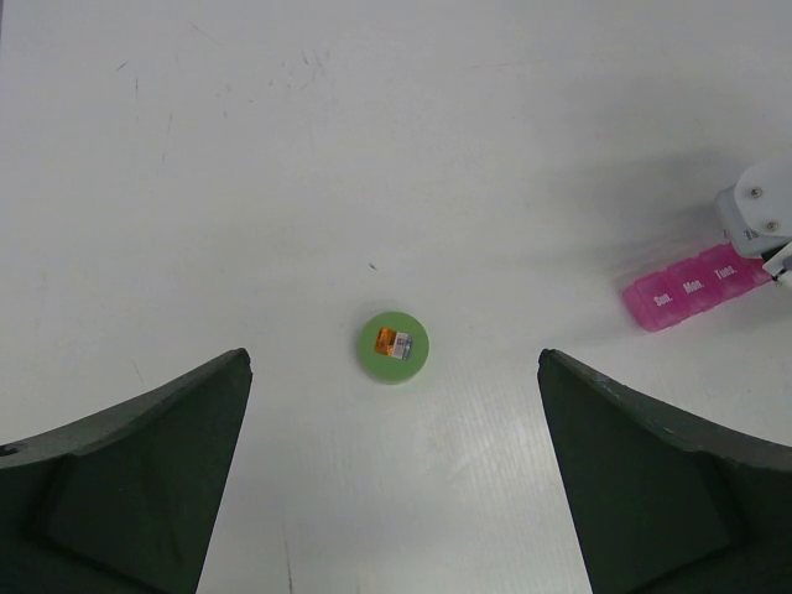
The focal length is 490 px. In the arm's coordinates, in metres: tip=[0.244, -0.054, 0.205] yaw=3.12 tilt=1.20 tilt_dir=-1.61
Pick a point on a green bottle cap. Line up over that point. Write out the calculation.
Green bottle cap: at (394, 340)
Spot straight below the gripper: (389, 417)
Gap right in the image ≈ 0.003 m
Gap up in the image ≈ 0.050 m
Image right, in the arm's axes = (cos(yaw), sin(yaw)) = (cos(3.12), sin(3.12)) = (-1.000, 0.022)
Image up, in the arm's axes = (-sin(yaw), cos(yaw)) = (-0.022, -1.000)
Move = gap right × image right + gap up × image up = 0.003 × (-1.000, 0.022) + 0.050 × (-0.022, -1.000) = (-0.004, -0.050) m
New position = tip + move = (0.244, -0.054) + (-0.004, -0.050) = (0.240, -0.104) m
Length of the move = √((-0.004)² + (-0.050)²) = 0.050 m
Lined up before moving (within 0.02 m)? 0.050 ≥ 0.02, so no
